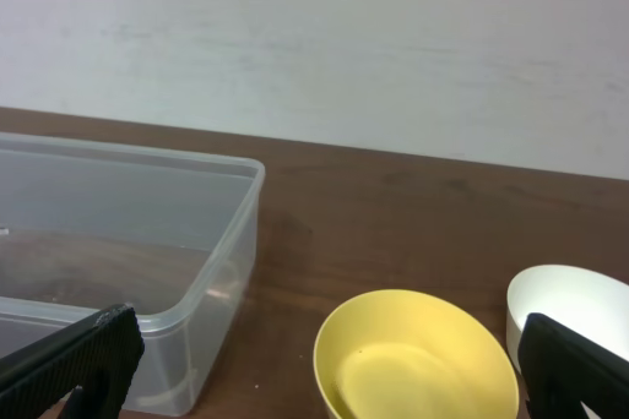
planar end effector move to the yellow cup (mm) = right by 64 / down by 156
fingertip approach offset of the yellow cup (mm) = 138
